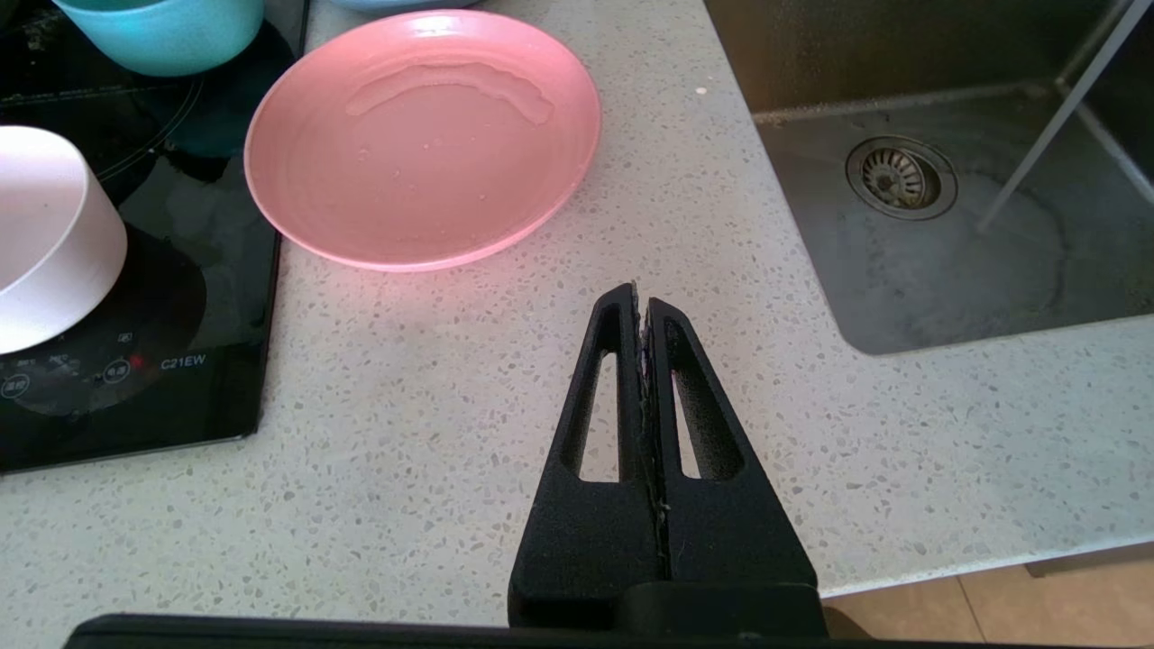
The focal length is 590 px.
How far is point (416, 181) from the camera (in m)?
0.349
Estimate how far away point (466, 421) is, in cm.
27.9
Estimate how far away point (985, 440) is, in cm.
26.9
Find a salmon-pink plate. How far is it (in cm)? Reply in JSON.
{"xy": [424, 135], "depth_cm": 36.8}
